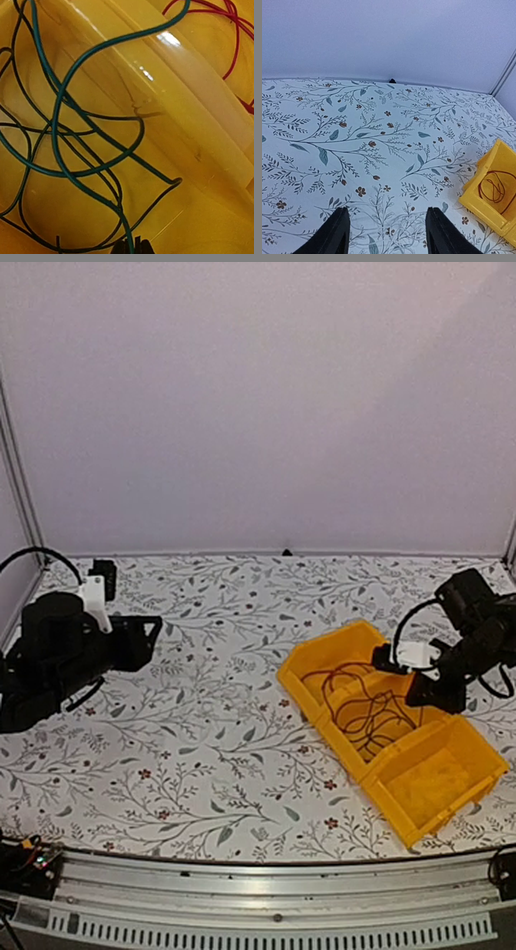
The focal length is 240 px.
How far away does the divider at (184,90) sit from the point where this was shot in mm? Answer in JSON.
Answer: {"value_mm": 71}
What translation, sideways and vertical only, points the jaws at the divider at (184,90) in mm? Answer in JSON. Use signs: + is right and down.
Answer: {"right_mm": 15, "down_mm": -66}
